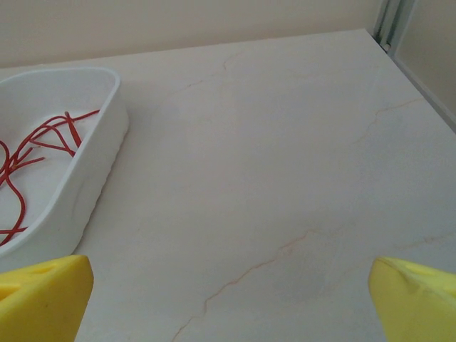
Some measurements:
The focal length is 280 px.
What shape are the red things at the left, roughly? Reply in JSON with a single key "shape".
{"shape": "thin, curved strands"}
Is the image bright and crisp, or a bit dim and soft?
It's a bit dim and soft.
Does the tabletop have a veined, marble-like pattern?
Yes, it has thin veins running across it like marble.
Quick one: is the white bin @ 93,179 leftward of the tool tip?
Yes
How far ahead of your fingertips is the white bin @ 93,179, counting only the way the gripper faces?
15.8 centimeters
